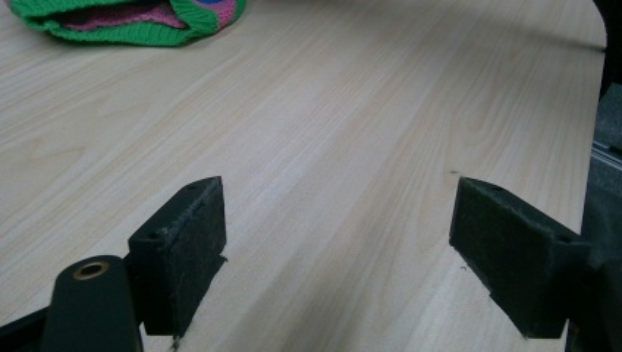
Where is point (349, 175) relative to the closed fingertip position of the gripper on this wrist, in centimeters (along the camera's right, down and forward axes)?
(1.1, -0.8, 5.8)

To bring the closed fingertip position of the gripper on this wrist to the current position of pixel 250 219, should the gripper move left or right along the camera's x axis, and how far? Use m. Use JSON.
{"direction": "left", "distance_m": 0.039}

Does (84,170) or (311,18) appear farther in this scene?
(311,18)

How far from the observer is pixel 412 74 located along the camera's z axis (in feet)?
0.741

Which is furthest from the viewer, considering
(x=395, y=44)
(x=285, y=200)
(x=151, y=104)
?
(x=395, y=44)

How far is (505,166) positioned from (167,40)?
9.02 inches

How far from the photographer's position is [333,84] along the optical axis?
0.211 metres

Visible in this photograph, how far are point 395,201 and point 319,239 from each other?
0.046m

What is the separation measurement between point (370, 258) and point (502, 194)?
7.8 cm

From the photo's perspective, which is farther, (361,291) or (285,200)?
(285,200)

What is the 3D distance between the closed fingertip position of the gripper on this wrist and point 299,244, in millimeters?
44

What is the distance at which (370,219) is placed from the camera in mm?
159

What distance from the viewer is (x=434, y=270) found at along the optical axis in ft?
0.484

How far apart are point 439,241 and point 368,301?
0.158ft

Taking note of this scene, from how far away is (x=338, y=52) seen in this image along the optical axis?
0.231 m

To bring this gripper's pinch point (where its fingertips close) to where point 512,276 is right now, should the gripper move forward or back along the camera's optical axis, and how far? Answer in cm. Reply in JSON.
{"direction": "back", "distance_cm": 4.1}

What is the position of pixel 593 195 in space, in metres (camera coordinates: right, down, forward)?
(0.267, 0.018, 0.299)

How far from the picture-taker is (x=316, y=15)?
0.254 meters

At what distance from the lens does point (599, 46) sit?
0.905 ft

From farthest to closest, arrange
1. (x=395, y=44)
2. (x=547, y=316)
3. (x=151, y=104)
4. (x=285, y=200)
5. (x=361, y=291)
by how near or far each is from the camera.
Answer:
(x=395, y=44) → (x=151, y=104) → (x=285, y=200) → (x=361, y=291) → (x=547, y=316)

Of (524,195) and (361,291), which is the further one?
(524,195)

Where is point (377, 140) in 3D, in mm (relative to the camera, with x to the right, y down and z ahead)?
(39, -21, 188)

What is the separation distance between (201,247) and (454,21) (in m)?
0.288

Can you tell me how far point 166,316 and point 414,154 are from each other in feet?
0.507

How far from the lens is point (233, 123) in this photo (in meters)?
0.183

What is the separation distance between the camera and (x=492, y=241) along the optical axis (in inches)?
3.10

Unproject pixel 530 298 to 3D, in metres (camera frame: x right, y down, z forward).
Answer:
(0.047, 0.026, 0.067)
